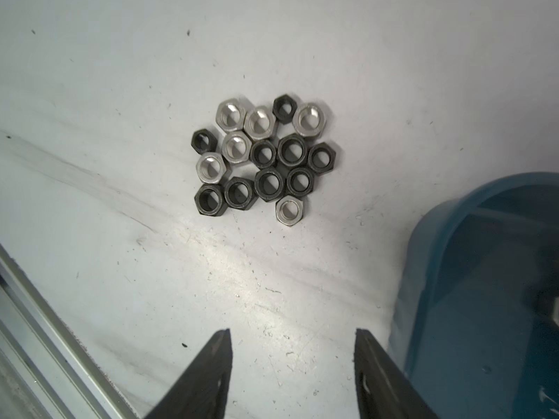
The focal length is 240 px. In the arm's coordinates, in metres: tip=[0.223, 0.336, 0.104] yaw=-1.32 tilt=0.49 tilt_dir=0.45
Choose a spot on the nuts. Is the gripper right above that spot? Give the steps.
Nuts: at (265, 158)
Where the gripper would land: (309, 280)
Gap right in the picture ≈ -0.036 m
Gap up in the picture ≈ 0.090 m
Picture right, in the arm's axes = (cos(yaw), sin(yaw)) = (cos(-1.32), sin(-1.32)) = (0.248, -0.969)
Picture up, in the arm's axes = (-sin(yaw), cos(yaw)) = (0.969, 0.248)
Move = gap right × picture right + gap up × picture up = -0.036 × (0.248, -0.969) + 0.090 × (0.969, 0.248) = (0.078, 0.057) m
Goal = tip + move = (0.223, 0.336) + (0.078, 0.057) = (0.301, 0.393) m
Distance to move = √(0.078² + 0.057²) = 0.097 m
Lined up (within 0.02 m)? 0.097 ≥ 0.02, so no
